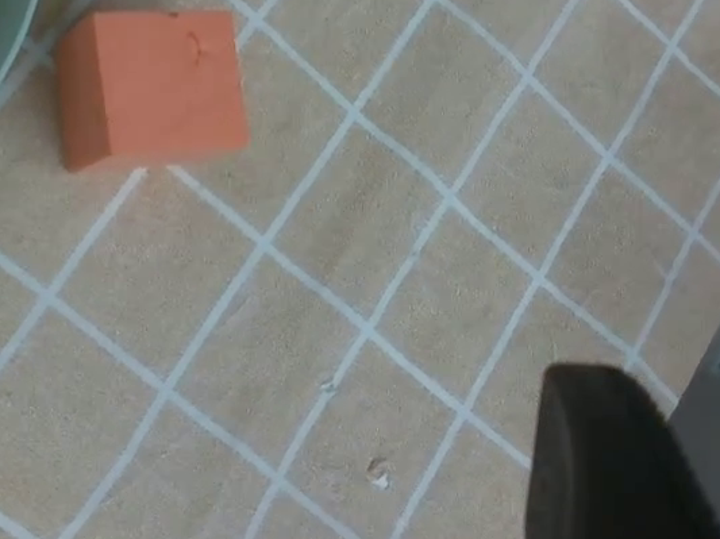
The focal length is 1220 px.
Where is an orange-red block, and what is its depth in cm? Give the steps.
Location: (151, 97)
Edge pixels: (58, 93), (240, 81)
Size in the image = sqrt((240 - 58)^2 + (93 - 81)^2) = 182 px
True size: about 4.5 cm
Depth = focal length * true size / size in the image = 1220 * 4.5 / 182 = 30.2 cm
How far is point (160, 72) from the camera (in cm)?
29.1
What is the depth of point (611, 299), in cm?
38.0
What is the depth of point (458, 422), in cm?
35.0
